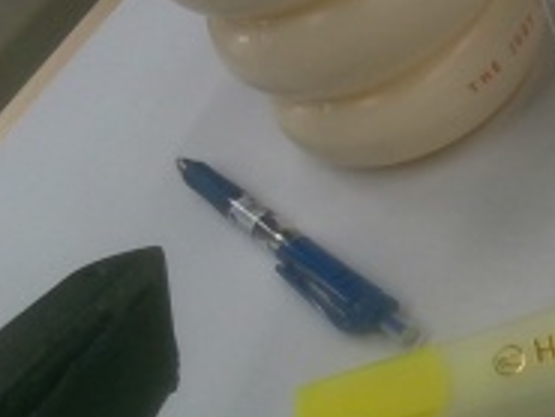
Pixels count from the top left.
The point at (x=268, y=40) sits 7.3 in from the camera.
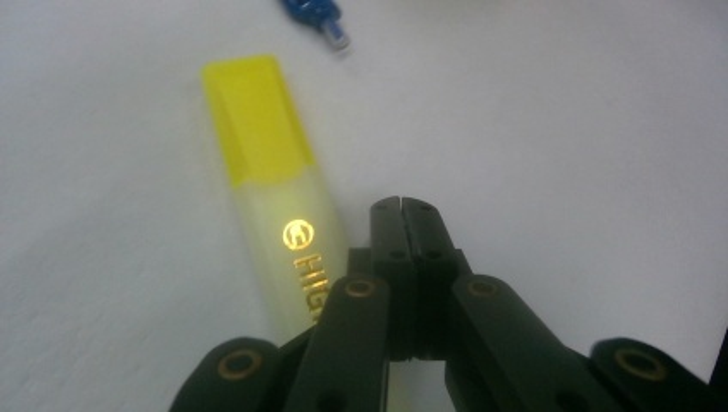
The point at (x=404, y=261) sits 3.0 in from the camera.
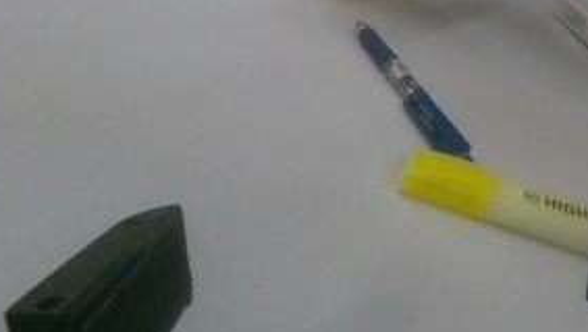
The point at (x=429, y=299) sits 6.4 in from the camera.
